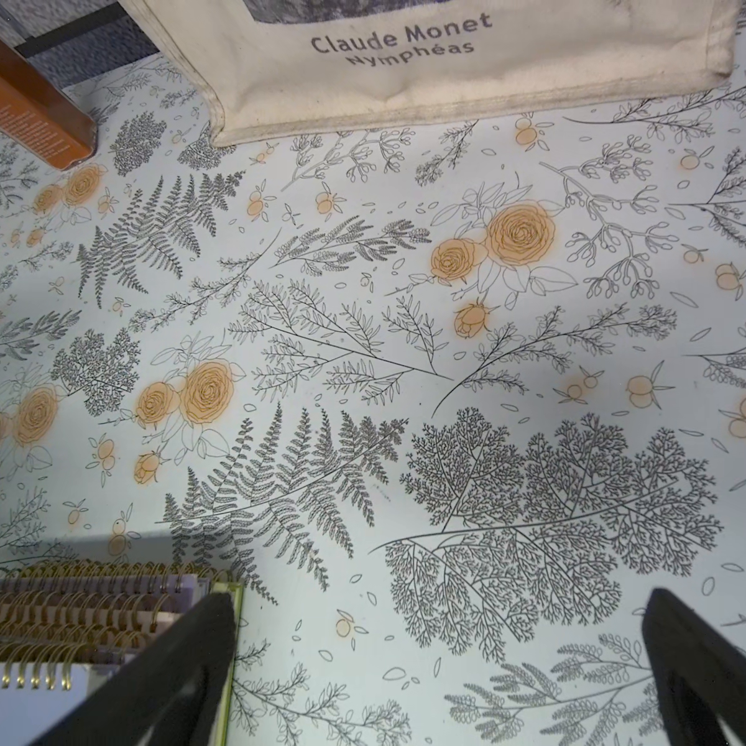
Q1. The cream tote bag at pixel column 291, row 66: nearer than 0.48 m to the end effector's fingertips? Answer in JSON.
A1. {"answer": true}

